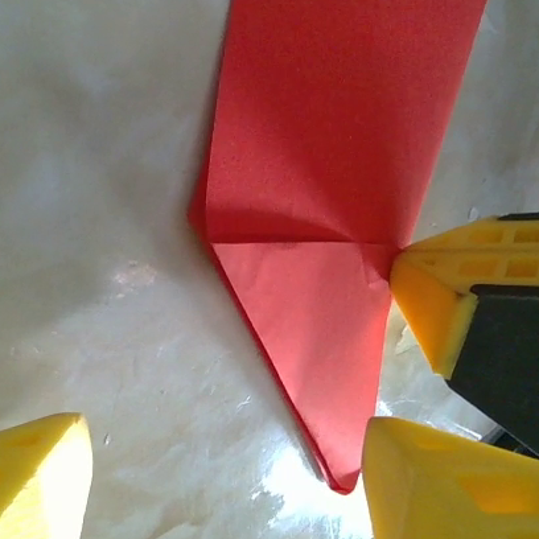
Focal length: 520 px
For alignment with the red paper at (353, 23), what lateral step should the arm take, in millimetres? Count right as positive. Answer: 32
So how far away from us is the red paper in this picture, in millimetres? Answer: 133
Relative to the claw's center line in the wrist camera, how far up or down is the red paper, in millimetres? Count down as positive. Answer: -66
